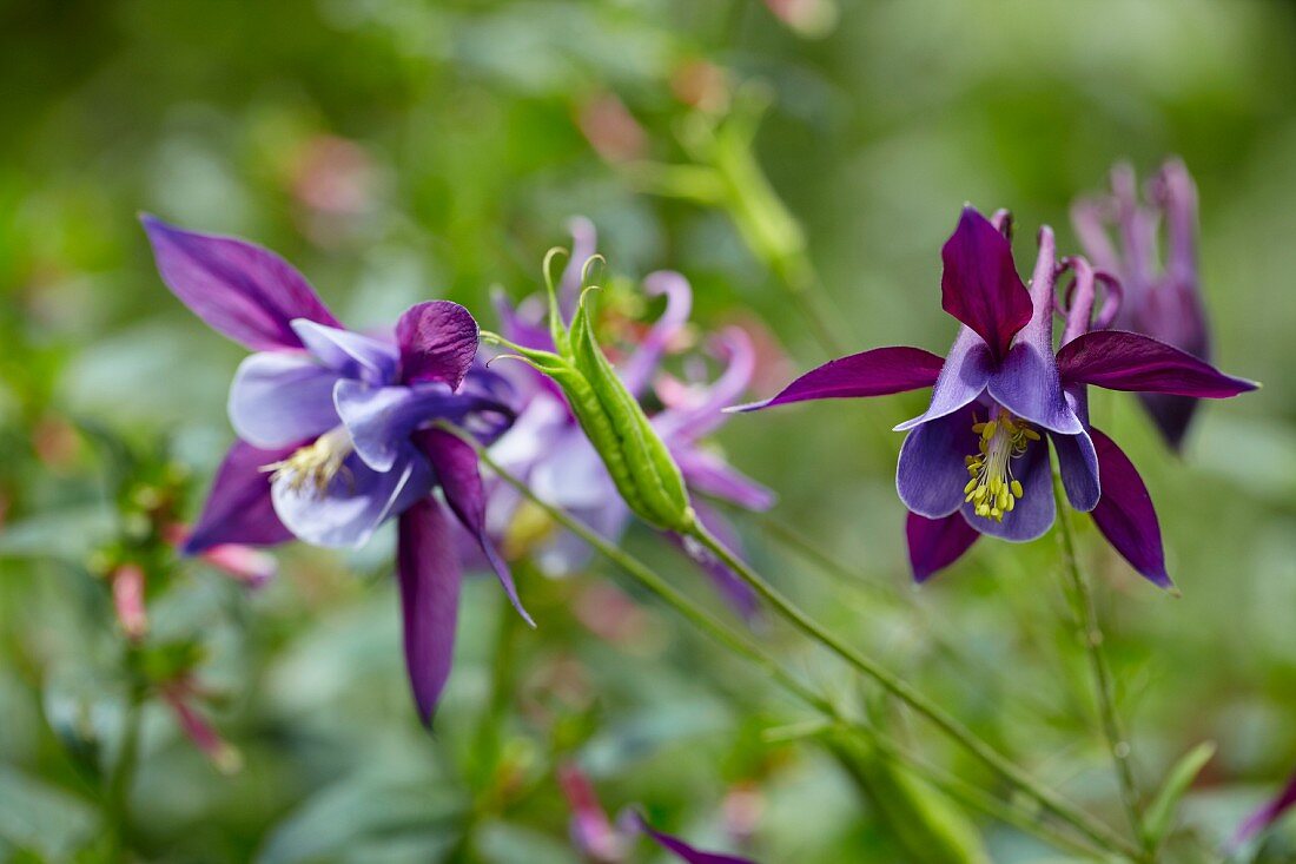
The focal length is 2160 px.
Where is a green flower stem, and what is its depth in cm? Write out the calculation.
Location: (920, 701)
Edges: (691, 534), (1142, 858)
Apparent size = sqrt((1142 - 691)**2 + (858 - 534)**2) = 555 px
Real size ~ 5.8 cm
Depth = focal length * real size / apparent size = 2160 * 5.8 / 555 = 22.6 cm
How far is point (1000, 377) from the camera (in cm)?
21.7
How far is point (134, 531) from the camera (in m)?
0.278
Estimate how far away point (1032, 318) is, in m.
0.219
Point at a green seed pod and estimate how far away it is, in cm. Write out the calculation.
Location: (612, 417)
Edges: (544, 268), (679, 529)
Apparent size = sqrt((679 - 544)**2 + (529 - 268)**2) = 294 px
Real size ~ 3.0 cm
Depth = focal length * real size / apparent size = 2160 * 3.0 / 294 = 22.0 cm
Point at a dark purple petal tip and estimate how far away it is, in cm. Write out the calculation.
Location: (859, 377)
Edges: (727, 409), (943, 360)
Apparent size = sqrt((943 - 727)**2 + (409 - 360)**2) = 221 px
Real size ~ 2.2 cm
Depth = focal length * real size / apparent size = 2160 * 2.2 / 221 = 21.5 cm
